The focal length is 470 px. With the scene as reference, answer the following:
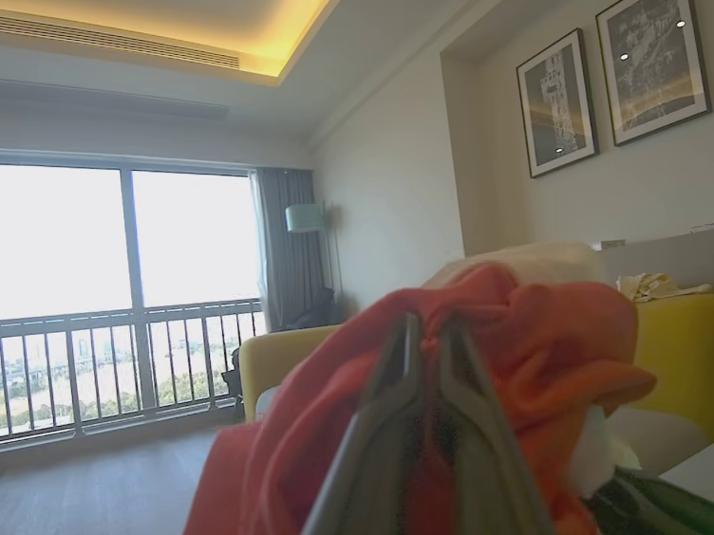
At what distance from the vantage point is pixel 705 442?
39.70 inches

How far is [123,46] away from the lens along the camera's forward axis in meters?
2.913

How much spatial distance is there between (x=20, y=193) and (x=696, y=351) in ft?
13.010

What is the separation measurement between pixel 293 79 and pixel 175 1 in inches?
31.89

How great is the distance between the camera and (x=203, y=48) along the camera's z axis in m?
3.056

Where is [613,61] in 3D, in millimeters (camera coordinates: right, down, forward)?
(1104, -905, 1862)

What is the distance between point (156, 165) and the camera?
3.832 meters

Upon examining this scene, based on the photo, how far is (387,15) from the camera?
2.627 metres

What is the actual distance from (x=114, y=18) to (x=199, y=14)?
1.482 ft

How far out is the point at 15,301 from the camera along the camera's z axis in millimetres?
3361

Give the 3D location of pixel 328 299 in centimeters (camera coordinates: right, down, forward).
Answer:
(-21.5, 25.6, 386.5)

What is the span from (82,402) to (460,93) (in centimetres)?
317.8

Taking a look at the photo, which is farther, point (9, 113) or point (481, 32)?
point (9, 113)

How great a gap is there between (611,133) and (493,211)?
80.4 cm

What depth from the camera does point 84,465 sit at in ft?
10.038

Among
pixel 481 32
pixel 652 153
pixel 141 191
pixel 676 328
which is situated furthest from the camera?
pixel 141 191

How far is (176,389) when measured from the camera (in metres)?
3.698

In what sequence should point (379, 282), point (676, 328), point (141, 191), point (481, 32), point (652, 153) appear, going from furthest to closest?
point (141, 191)
point (379, 282)
point (481, 32)
point (652, 153)
point (676, 328)

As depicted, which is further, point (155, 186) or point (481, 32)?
point (155, 186)

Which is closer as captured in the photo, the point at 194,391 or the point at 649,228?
the point at 649,228

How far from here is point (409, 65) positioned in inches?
112.08

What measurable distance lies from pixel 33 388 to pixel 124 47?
2.216 meters

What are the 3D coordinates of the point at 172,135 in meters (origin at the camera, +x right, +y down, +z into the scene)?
(-1.336, -0.976, 3.714)
